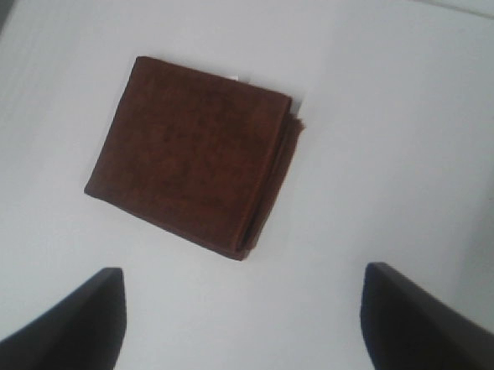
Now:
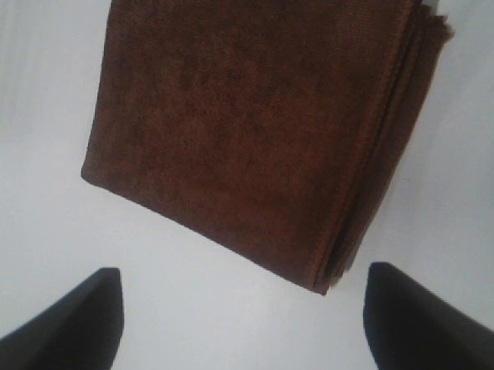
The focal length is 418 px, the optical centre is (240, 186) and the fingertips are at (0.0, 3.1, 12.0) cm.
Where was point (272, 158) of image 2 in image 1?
[215, 180]
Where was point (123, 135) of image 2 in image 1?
[121, 166]
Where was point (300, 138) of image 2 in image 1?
[231, 169]
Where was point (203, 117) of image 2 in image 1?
[176, 157]
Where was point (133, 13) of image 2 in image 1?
[138, 99]
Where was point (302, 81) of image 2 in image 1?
[233, 142]
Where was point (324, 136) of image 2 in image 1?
[244, 169]
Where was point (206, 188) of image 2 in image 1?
[174, 197]
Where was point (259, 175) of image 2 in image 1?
[207, 190]
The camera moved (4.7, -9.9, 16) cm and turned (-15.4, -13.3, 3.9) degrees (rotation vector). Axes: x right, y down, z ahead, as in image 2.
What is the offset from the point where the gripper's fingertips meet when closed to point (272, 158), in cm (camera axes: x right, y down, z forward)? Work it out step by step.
Match in image 1: (215, 180)
Lens distortion: small
With the camera's turn undone = (215, 180) rotated by (15.4, 13.3, -3.9) degrees = (310, 61)
Disparity in y = 61 - 158 = -97 px
Pixels from centre = 61 - 186 = -125 px
Depth = (focal length * move down - pixels from centre * move ahead) / disparity = (418 * (-9.9) - (-125) * 16) / (-97) = (-4138.2 - (-2000)) / (-97) = -2138.2 / (-97) = 22.0 cm
Right of the camera = (x - centre x) * depth / focal length = (272 - 240) * 22.0 / 418 = 1.7 cm
Down from the camera = (y - centre y) * depth / focal length = (158 - 186) * 22.0 / 418 = -1.5 cm
From the fingertips = (right, down, depth) - fingertips = (1.7, -1.5, 22.0) - (0.0, 3.1, 12.0) = (1.7, -4.6, 10.0) cm
Between the fingers? no
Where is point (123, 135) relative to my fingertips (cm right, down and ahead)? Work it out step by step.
Match in image 1: (121, 166)
Lens distortion: small
With the camera's turn undone = (121, 166) rotated by (15.4, 13.3, -3.9) degrees = (213, 57)
Disparity in x = 213 - 123 = 90 px
Pixels from centre = 213 - 240 = -27 px
Depth = (focal length * move right - pixels from centre * move ahead) / disparity = (418 * 4.7 - (-27) * 16) / 90 = (1964.6 - (-432)) / 90 = 2396.6 / 90 = 26.6 cm
Right of the camera = (x - centre x) * depth / focal length = (123 - 240) * 26.6 / 418 = -7.4 cm
Down from the camera = (y - centre y) * depth / focal length = (135 - 186) * 26.6 / 418 = -3.2 cm
From the fingertips = (right, down, depth) - fingertips = (-7.4, -3.2, 26.6) - (0.0, 3.1, 12.0) = (-7.4, -6.3, 14.6) cm
Between the fingers? no
